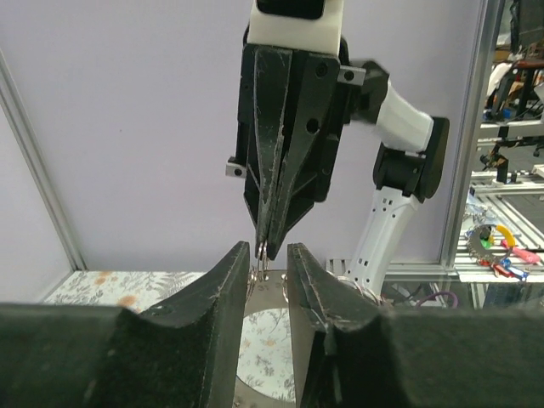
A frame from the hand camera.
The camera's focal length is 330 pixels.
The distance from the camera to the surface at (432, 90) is 66.4 cm.
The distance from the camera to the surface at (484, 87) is 62.9 cm.
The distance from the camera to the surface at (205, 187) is 82.4 cm.
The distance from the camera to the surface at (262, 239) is 17.5 cm.
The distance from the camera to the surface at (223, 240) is 88.7 cm.
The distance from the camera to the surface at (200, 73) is 70.5 cm.
